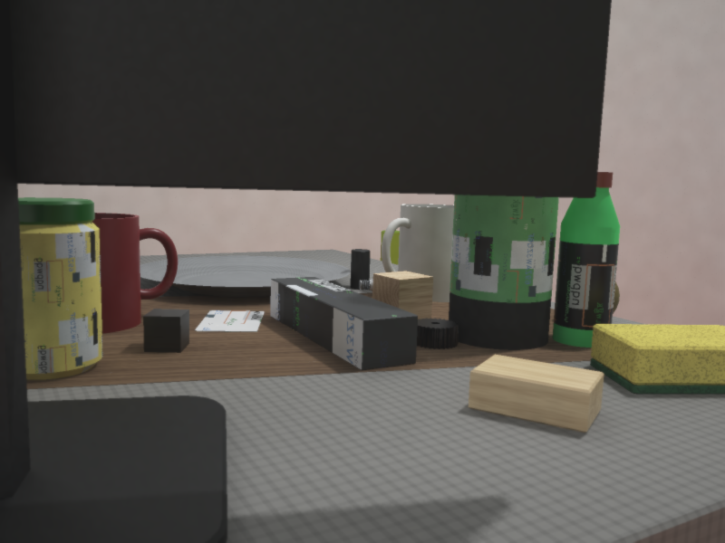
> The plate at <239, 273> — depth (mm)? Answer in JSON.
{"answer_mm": 878}
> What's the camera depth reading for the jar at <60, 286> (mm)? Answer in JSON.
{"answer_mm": 419}
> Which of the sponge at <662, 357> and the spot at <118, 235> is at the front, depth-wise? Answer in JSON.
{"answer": "sponge at <662, 357>"}
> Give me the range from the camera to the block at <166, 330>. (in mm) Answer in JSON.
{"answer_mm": 499}
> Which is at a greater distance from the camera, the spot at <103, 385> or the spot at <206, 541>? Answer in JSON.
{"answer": "spot at <103, 385>"}
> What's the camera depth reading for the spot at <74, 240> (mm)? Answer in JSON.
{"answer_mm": 423}
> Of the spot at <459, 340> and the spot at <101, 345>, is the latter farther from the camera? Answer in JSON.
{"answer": false}
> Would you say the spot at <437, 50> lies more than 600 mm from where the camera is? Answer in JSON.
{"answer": false}
